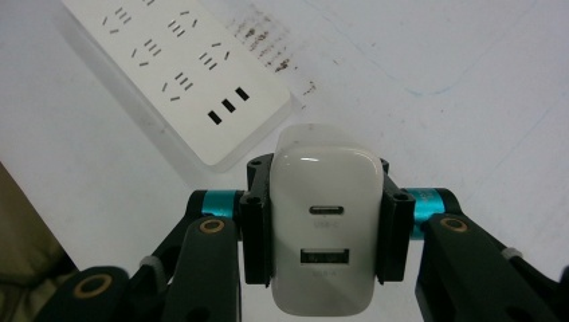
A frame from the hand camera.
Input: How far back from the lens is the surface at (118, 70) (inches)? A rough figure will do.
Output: That's 10 inches.
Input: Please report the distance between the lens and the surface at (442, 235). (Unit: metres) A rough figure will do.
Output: Roughly 0.07 metres from the viewpoint.
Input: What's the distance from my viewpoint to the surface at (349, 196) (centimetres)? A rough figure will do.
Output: I'd say 8 centimetres.
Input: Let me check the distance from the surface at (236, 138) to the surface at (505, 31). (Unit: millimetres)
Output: My estimate is 261 millimetres.
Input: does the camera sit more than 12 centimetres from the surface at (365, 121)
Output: Yes.
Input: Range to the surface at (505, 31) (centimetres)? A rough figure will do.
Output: Roughly 26 centimetres from the viewpoint.
